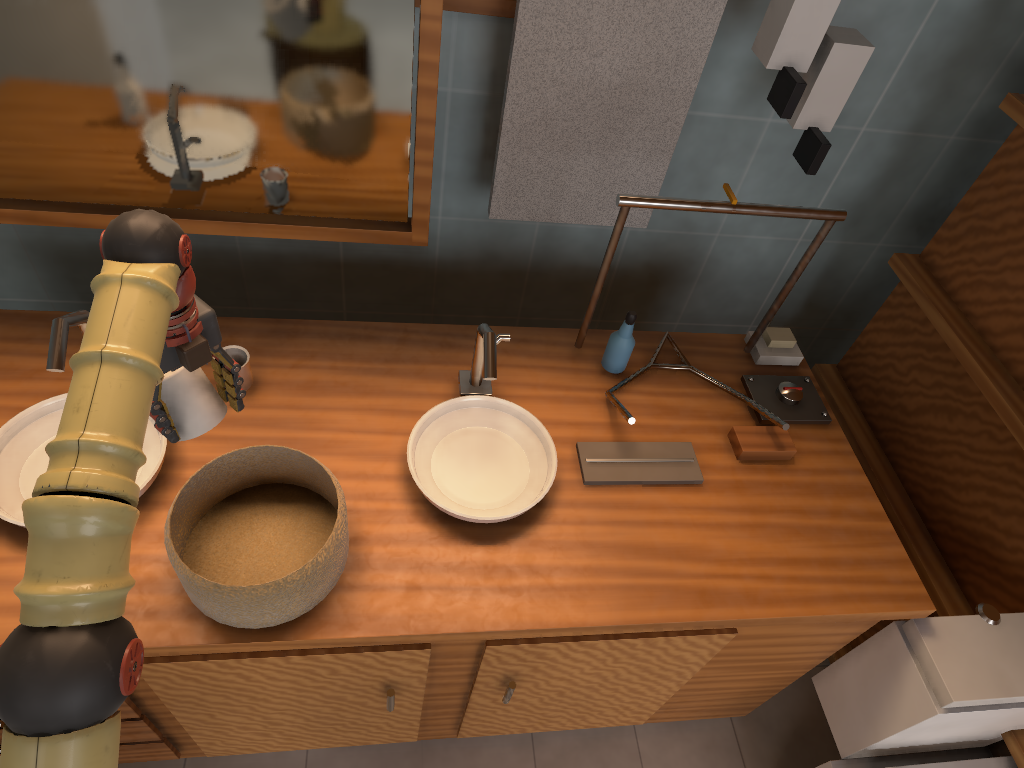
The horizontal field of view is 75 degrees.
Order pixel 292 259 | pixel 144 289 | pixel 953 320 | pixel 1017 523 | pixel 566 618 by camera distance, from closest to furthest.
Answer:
pixel 144 289 < pixel 566 618 < pixel 1017 523 < pixel 953 320 < pixel 292 259

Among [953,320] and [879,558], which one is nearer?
[879,558]

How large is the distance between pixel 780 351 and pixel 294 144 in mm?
1234

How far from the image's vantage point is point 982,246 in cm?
164.0

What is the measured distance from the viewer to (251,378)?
1.40m

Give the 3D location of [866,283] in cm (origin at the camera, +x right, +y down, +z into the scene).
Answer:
(128.6, -36.4, 242.5)

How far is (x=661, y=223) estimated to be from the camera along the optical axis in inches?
83.75

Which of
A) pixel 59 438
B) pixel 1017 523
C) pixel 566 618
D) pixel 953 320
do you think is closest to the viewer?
pixel 59 438

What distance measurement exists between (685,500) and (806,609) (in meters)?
0.29

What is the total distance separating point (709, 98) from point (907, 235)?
37.81 inches

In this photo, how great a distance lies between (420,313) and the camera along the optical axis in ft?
7.60

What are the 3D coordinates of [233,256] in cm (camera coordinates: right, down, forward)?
(-85.7, -39.2, 205.7)

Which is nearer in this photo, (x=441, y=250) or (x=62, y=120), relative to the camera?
(x=62, y=120)

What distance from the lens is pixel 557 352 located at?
5.283 feet

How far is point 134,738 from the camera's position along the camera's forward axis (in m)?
1.43

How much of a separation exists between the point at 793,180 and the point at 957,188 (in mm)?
568

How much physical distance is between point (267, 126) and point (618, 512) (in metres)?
1.05

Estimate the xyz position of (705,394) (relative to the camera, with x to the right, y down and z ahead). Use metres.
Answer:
(0.460, 0.025, 1.590)

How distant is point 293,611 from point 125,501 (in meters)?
0.55

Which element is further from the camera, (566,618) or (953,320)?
(953,320)

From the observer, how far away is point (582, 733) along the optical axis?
188.1 cm

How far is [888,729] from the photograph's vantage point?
4.561 ft

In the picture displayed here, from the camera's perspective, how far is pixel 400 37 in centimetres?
123.9
